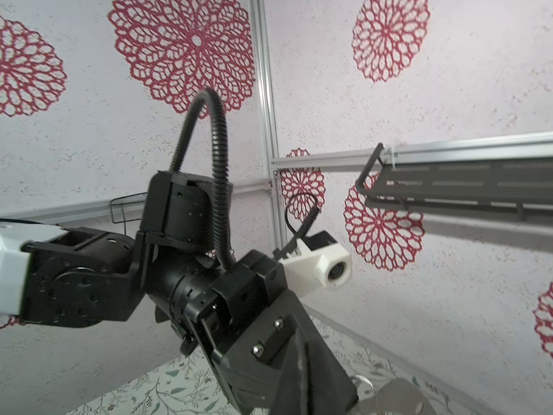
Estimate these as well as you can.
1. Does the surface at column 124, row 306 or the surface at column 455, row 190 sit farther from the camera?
surface at column 455, row 190
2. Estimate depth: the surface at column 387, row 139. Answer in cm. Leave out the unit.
53.0
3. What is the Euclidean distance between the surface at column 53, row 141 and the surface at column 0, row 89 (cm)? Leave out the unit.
10.7
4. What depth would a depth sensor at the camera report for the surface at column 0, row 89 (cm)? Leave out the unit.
56.0
